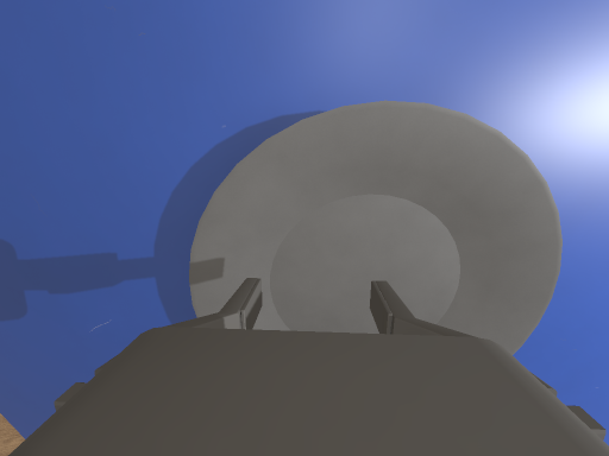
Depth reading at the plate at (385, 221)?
About 173 mm.
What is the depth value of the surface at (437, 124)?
Close to 134 mm.
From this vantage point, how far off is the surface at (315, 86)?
The depth is 146 mm.
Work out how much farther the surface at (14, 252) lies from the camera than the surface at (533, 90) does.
The surface at (14, 252) sits 44 mm further back.
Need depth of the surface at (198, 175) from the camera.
Looks like 167 mm.
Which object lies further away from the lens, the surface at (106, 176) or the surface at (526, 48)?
My answer is the surface at (106, 176).
